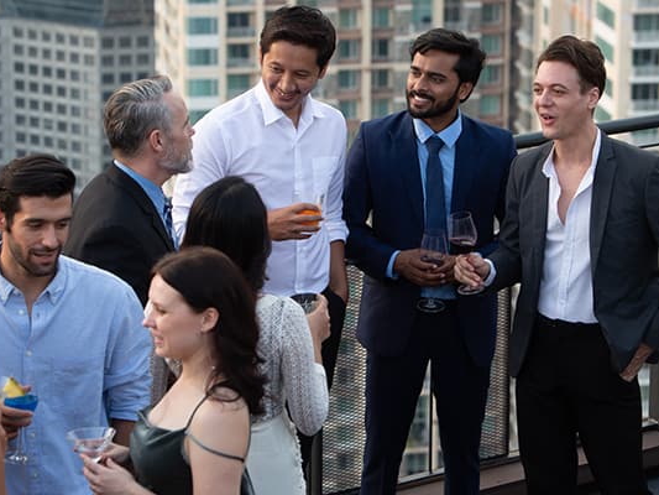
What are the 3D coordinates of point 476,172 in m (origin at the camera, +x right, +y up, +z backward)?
(0.41, 0.21, -4.34)

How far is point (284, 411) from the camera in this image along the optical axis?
129 inches

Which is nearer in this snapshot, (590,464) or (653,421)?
(590,464)

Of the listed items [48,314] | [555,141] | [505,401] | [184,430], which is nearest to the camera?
[184,430]

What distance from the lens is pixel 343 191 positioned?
442 cm

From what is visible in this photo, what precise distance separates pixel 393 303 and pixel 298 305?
3.49ft

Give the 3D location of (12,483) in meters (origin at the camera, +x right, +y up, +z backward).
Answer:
(-0.71, -0.53, -3.45)

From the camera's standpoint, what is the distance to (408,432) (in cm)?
444

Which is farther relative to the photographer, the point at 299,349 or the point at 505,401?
the point at 505,401

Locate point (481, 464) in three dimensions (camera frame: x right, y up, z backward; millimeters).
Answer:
(497, -709, -5039)

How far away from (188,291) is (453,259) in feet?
4.50

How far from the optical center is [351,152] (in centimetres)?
442

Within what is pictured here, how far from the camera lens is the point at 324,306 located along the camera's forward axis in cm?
346

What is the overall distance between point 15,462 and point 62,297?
0.38 m

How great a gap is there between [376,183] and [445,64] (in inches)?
15.1

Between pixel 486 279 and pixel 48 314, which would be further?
pixel 486 279

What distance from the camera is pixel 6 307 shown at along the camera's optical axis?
11.2 feet

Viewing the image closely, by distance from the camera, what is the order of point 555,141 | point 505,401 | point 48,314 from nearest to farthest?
1. point 48,314
2. point 555,141
3. point 505,401

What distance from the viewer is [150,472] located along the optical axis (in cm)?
295

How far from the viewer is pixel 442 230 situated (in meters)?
4.23

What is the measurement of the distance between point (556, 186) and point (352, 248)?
0.63 metres

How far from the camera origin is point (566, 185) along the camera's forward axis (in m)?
4.09

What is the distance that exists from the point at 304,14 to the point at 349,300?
1.00 meters
